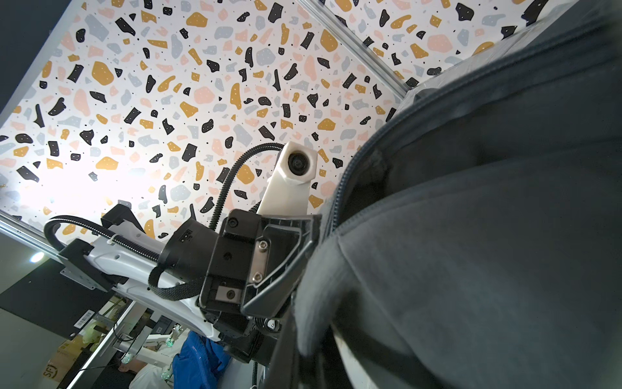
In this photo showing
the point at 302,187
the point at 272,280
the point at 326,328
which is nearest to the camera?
the point at 326,328

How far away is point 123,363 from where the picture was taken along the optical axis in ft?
2.592

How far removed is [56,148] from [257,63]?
2.126ft

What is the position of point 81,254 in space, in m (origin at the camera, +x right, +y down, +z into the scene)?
(-0.298, 0.077, 0.288)

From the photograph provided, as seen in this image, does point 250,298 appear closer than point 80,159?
Yes

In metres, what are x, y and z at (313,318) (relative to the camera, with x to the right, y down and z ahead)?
(0.002, 0.040, 0.073)

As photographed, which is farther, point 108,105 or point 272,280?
point 108,105

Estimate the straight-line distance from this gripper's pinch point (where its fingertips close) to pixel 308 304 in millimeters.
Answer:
23

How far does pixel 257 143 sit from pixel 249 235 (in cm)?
61.2

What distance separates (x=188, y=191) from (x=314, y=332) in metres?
0.757

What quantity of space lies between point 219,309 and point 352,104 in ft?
2.429

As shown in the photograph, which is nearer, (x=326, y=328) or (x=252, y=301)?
(x=326, y=328)

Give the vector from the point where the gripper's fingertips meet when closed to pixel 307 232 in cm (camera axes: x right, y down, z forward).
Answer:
(0.1, -3.1, 1.9)

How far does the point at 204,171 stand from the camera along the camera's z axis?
28.32 inches

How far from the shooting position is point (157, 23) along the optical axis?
2.168 feet

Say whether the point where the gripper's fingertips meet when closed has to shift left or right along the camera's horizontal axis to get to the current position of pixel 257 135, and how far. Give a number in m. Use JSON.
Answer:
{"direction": "left", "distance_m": 0.165}

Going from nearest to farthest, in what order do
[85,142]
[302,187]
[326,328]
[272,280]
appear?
[326,328] < [272,280] < [302,187] < [85,142]

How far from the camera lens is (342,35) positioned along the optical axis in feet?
2.311

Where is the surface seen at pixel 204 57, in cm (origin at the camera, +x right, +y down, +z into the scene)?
(-32.2, -39.9, 68.9)

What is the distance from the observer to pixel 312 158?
198 mm

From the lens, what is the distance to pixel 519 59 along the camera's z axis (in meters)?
0.084

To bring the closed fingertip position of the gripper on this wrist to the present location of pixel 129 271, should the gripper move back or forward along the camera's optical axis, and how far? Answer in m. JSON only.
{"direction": "forward", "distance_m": 0.192}

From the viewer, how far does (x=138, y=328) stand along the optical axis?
793 millimetres

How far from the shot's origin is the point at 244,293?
0.140 m

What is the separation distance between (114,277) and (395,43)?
2.683 ft

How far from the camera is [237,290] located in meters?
0.157

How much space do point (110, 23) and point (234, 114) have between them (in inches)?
16.52
